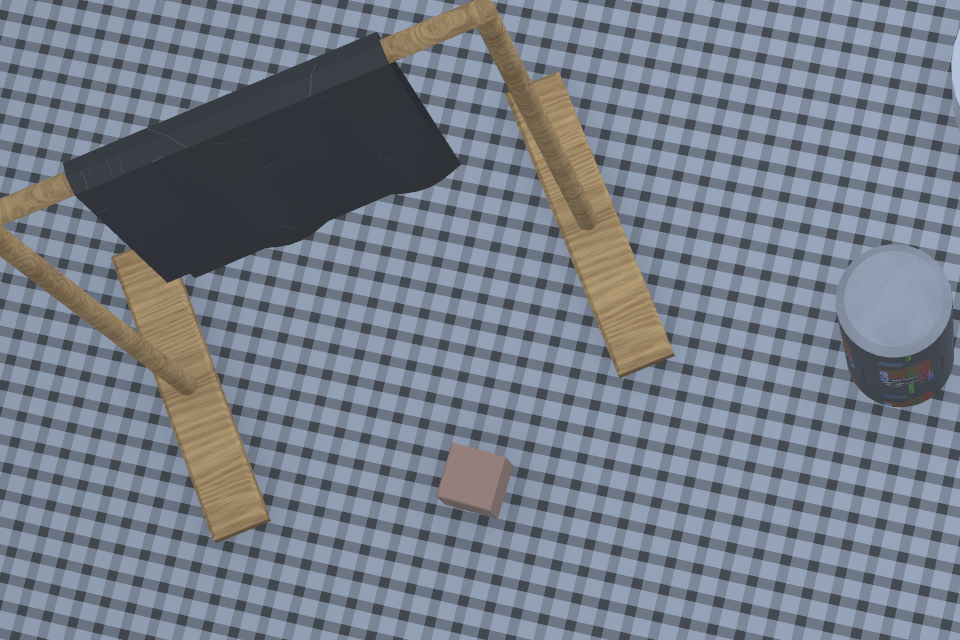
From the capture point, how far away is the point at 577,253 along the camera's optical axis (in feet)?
5.180

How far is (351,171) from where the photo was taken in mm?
1342

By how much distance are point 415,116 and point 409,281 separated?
0.993 feet

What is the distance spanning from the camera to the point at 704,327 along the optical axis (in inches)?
61.93

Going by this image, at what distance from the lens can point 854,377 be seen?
1532 mm

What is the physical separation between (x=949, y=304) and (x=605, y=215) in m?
0.222

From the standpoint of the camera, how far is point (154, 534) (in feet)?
5.231

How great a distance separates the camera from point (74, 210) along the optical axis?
1.638 metres

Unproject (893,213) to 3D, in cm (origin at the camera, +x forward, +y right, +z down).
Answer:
(157.0, 20.8, -5.4)

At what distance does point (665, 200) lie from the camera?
62.60 inches

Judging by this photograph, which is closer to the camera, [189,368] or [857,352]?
[857,352]

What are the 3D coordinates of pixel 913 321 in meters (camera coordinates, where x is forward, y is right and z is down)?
(1.422, 0.197, 0.001)

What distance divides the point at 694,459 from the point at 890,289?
0.580ft

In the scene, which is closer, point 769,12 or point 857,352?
point 857,352

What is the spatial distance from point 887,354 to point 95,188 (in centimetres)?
38.7

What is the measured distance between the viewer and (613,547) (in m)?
1.557

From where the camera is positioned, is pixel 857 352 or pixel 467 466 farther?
pixel 467 466
